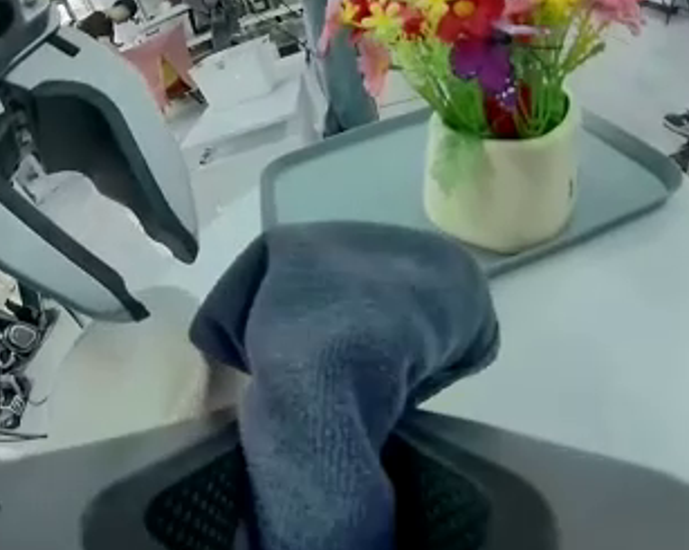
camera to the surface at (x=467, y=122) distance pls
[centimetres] around 17.5cm
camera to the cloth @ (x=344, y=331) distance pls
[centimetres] around 8.2cm
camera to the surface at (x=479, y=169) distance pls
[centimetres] around 17.7cm
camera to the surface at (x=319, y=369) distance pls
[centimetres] around 7.6cm
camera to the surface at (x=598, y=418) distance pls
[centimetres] around 14.2cm
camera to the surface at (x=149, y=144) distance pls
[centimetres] around 11.9cm
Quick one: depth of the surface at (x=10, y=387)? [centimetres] around 98.4cm
